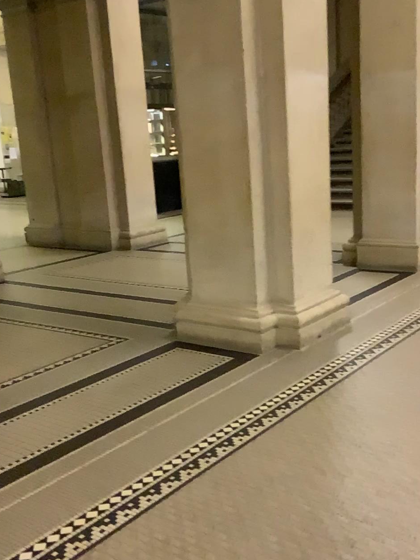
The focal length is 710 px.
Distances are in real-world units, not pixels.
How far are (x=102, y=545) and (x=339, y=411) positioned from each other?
4.82 feet

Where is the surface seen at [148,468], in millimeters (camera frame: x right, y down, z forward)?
(-264, 814, 3048)

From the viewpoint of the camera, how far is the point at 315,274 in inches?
193

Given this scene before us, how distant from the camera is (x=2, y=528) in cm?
264

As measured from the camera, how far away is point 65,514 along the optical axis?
270 cm

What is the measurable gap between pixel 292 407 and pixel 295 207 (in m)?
1.47

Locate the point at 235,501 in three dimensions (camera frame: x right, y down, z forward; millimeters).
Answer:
(99, 857, 2714)

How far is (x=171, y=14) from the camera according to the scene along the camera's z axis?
4.49 m

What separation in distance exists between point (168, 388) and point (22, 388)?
2.91 feet

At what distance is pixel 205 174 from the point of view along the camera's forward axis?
4616mm

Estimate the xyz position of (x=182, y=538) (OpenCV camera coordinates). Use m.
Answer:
(-0.10, 0.92, 2.49)

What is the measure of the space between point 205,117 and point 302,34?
779mm

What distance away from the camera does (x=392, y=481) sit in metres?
2.77

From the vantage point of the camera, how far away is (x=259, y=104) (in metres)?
4.36

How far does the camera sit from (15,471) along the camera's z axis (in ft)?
10.2

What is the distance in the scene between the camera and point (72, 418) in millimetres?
3656
